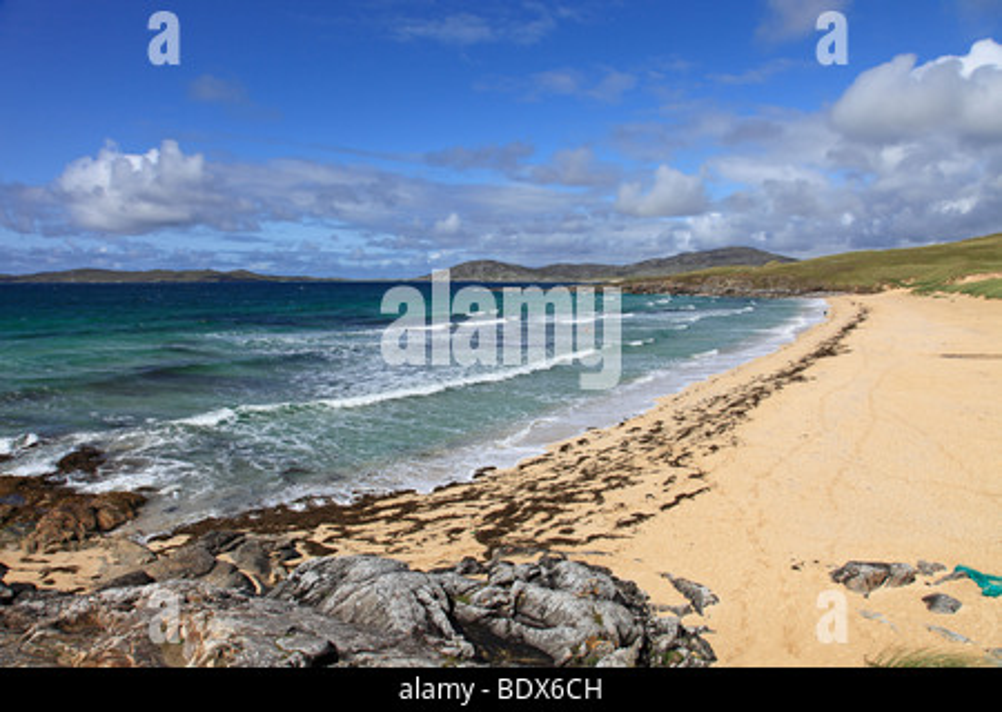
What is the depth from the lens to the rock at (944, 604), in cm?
550.8
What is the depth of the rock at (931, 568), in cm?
630.9
